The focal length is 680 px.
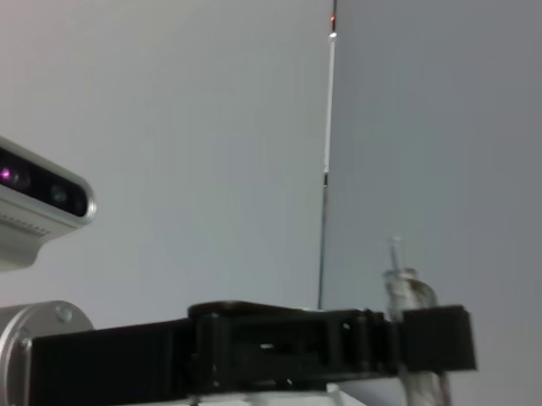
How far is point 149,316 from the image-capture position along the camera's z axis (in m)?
0.766

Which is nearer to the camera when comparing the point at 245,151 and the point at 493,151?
the point at 493,151

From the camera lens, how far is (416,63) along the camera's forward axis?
67.2 cm

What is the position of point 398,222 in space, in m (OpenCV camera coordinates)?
(0.132, 0.020, 0.699)

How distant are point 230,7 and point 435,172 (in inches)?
11.75

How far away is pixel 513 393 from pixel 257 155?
0.381 m

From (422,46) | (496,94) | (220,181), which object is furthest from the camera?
(220,181)

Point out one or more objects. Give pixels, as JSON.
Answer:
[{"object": "pen", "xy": [409, 293]}]

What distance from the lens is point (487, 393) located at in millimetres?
587

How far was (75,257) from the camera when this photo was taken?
2.370ft

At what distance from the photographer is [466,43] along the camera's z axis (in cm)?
60.8

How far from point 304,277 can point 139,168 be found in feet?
0.812

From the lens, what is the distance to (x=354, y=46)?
30.47 inches

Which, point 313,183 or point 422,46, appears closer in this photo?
point 422,46

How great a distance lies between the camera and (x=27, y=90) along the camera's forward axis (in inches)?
26.80

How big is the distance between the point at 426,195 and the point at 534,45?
0.587ft

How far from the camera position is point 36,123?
688mm

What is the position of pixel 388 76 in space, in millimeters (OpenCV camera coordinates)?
(125, -134, 714)
